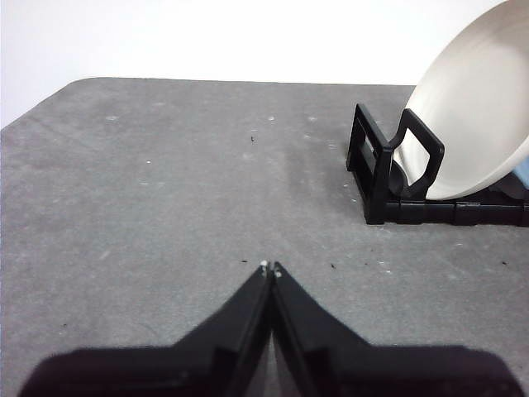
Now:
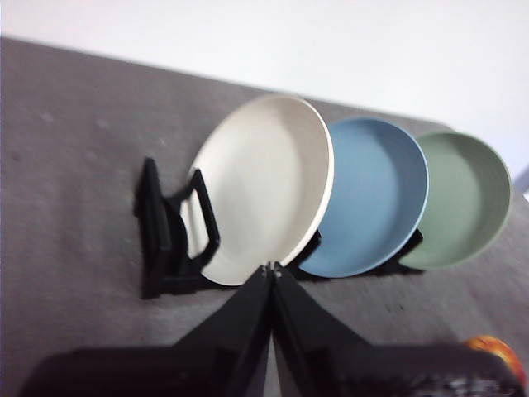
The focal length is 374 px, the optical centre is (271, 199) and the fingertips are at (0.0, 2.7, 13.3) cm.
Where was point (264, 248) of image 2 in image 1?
[495, 158]
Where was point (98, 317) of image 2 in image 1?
[330, 230]
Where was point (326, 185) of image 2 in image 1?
out of view
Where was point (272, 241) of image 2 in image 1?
[504, 147]
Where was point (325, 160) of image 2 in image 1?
out of view
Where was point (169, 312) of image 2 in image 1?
[397, 234]
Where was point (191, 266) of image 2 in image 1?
[413, 193]
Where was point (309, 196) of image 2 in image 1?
out of view
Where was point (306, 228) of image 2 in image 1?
out of view
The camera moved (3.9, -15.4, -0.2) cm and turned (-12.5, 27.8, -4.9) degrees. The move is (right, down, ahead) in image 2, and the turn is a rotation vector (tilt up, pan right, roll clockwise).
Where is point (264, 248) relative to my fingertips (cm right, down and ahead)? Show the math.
In image 1: (495, 158)
Lens distortion: small
Without the rotation = (495, 158) rotated by (12.5, -27.8, 4.9) degrees = (301, 94)
Disparity in y = 94 - 248 = -154 px
Pixels from centre = 94 - 199 = -105 px
Depth = (focal length * move down - pixels from centre * move ahead) / disparity = (374 * (-15.4) - (-105) * (-0.2)) / (-154) = (-5759.6 - 21) / (-154) = -5780.6 / (-154) = 37.5 cm
Right of the camera = (x - centre x) * depth / focal length = (264 - 271) * 37.5 / 374 = -0.7 cm
Down from the camera = (y - centre y) * depth / focal length = (248 - 199) * 37.5 / 374 = 4.9 cm
From the fingertips = (right, down, depth) - fingertips = (-0.7, 4.9, 37.5) - (0.0, 2.7, 13.3) = (-0.7, 2.2, 24.2) cm
Between the fingers? no
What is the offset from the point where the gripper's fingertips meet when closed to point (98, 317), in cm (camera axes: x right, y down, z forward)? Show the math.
In image 1: (330, 230)
Lens distortion: small
Without the rotation = (330, 230) rotated by (12.5, -27.8, 4.9) degrees = (143, 143)
Disparity in y = 143 - 317 = -174 px
Pixels from centre = 143 - 199 = -56 px
Depth = (focal length * move down - pixels from centre * move ahead) / disparity = (374 * (-15.4) - (-56) * (-0.2)) / (-174) = (-5759.6 - 11.2) / (-174) = -5770.8 / (-174) = 33.2 cm
Right of the camera ≈ -15.1 cm
Down from the camera ≈ 10.4 cm
From the fingertips = (right, down, depth) - fingertips = (-15.1, 10.4, 33.2) - (0.0, 2.7, 13.3) = (-15.1, 7.7, 19.9) cm
Between the fingers? no
